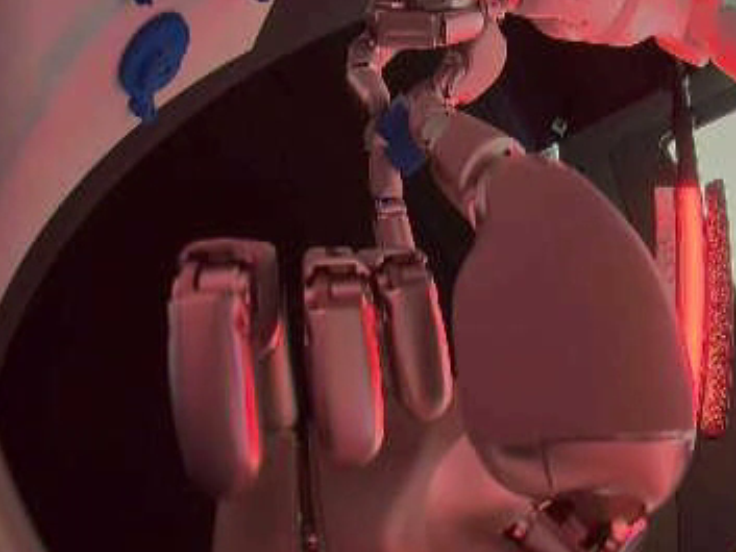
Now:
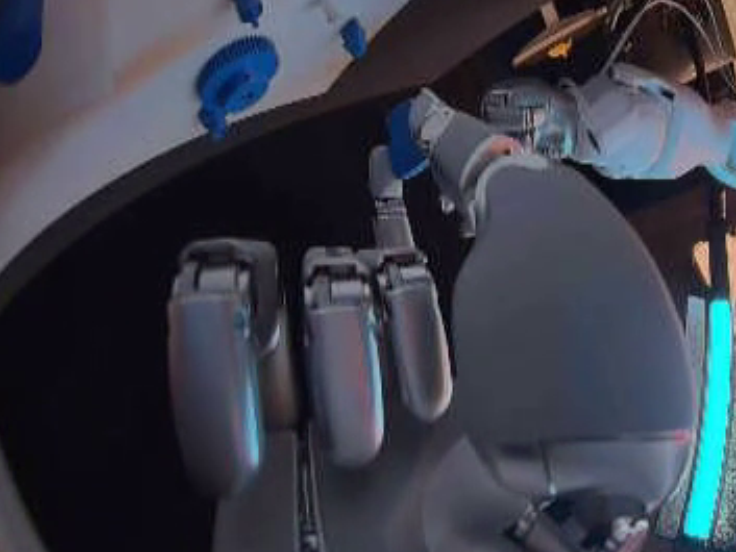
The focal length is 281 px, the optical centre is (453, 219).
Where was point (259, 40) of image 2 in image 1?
[164, 16]
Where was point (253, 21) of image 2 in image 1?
[148, 1]
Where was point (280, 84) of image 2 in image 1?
[197, 51]
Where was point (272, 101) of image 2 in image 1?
[196, 71]
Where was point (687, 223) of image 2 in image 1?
[659, 119]
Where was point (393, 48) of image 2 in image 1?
out of view
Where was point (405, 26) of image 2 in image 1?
out of view
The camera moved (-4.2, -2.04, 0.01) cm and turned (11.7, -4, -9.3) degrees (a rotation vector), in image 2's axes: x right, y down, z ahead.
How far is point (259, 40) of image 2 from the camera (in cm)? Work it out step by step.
In image 1: (164, 16)
Lens distortion: too large to triangulate
Estimated depth ≈ 14.6 cm
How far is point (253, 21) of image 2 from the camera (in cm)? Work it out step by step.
In image 1: (148, 1)
Lens distortion: too large to triangulate
Estimated depth ≈ 10.8 cm
